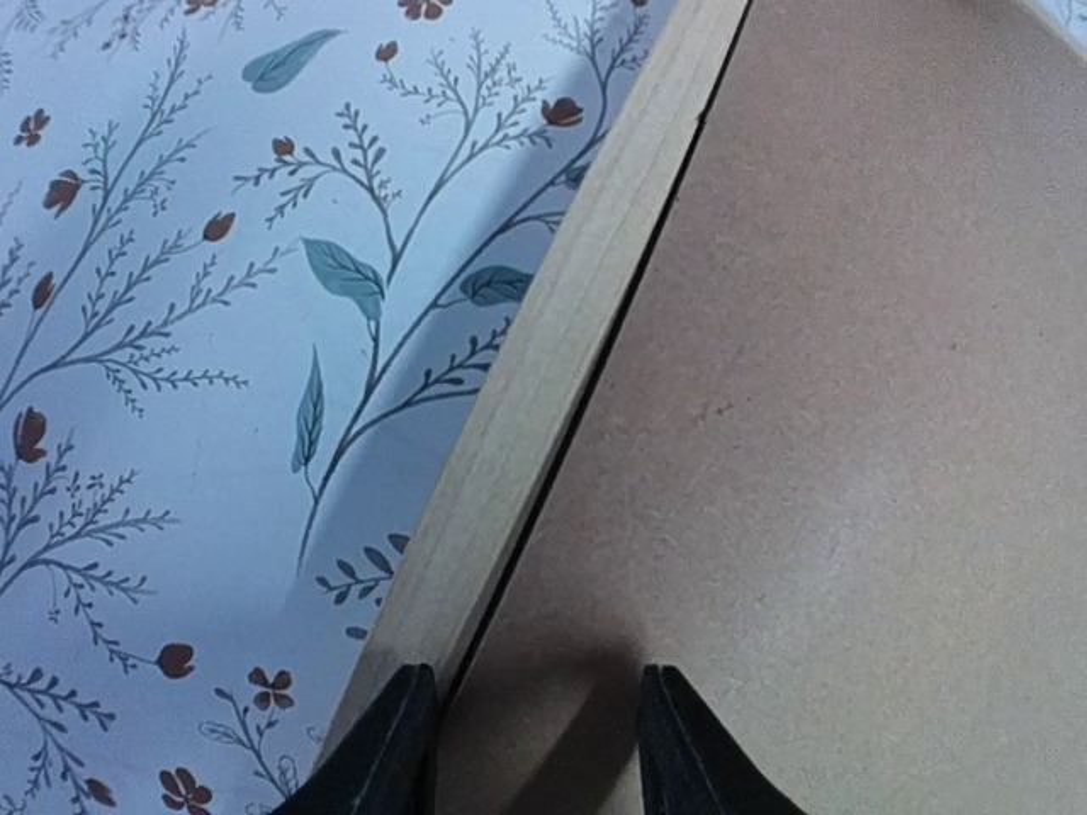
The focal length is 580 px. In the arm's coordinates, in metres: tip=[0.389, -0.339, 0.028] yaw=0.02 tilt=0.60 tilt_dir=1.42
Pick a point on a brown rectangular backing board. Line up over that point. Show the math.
Brown rectangular backing board: at (817, 508)
Spot straight below the gripper: (530, 662)
Error right in the picture ≈ 0.065 m
Error up in the picture ≈ 0.031 m
Picture right, in the arm's axes = (cos(yaw), sin(yaw)) = (cos(0.02), sin(0.02)) = (1.000, 0.020)
Picture up, in the arm's axes = (-sin(yaw), cos(yaw)) = (-0.020, 1.000)
Move = error right × picture right + error up × picture up = 0.065 × (1.000, 0.020) + 0.031 × (-0.020, 1.000) = (0.064, 0.032) m
Target = tip + move = (0.389, -0.339) + (0.064, 0.032) = (0.453, -0.307) m
Distance to move = √(0.064² + 0.032²) = 0.072 m
Already lined up (within 0.02 m)? 0.072 ≥ 0.02, so no
